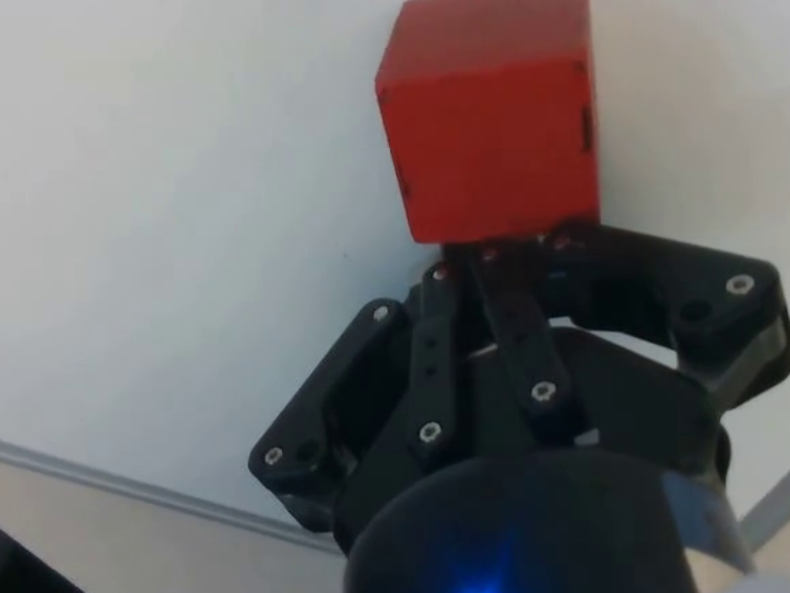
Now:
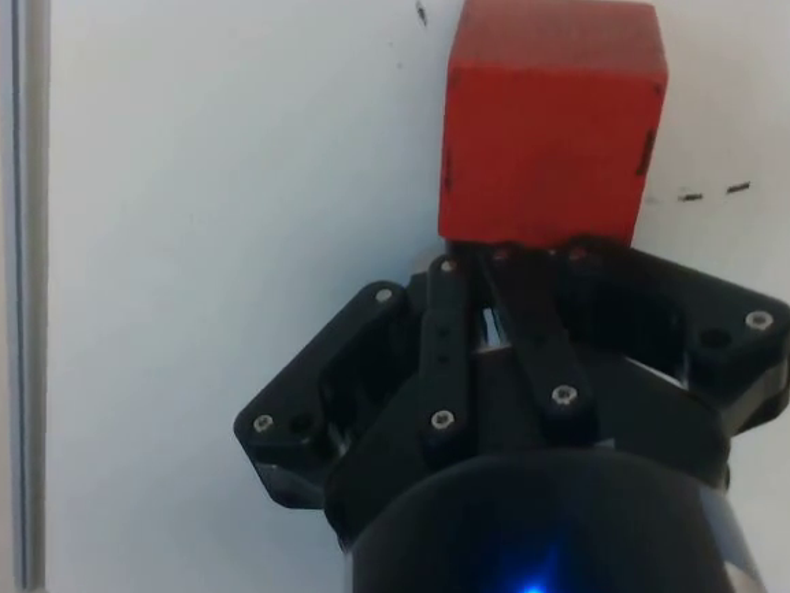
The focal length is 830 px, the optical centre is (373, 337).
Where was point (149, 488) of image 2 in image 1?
[47, 288]
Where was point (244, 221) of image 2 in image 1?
out of view
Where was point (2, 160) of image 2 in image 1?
out of view
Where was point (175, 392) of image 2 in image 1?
[48, 151]
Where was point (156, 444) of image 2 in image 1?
[42, 227]
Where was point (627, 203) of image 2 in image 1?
moved
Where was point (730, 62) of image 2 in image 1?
out of view
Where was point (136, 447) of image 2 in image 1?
[20, 232]
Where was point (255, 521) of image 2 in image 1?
[170, 323]
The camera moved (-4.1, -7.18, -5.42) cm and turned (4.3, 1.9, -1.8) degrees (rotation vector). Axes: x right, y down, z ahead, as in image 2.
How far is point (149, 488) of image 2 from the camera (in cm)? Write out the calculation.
Same point in image 1: (47, 288)
Lens distortion: small
With the camera's turn undone = (47, 288) rotated by (-4.3, -1.9, 1.8) degrees = (16, 339)
Disparity in y = 339 - 488 = -149 px
Pixels from centre = 339 - 337 = 2 px
Depth = (focal length * move down - pixels from centre * move ahead) / disparity = (830 * (-7.18) - 2 * (-5.42)) / (-149) = (-5959.4 - (-10.84)) / (-149) = -5948.56 / (-149) = 39.9 cm
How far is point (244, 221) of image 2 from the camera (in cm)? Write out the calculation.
Same point in image 1: out of view, so can't triangulate
Depth by eye ≈ 29.5 cm
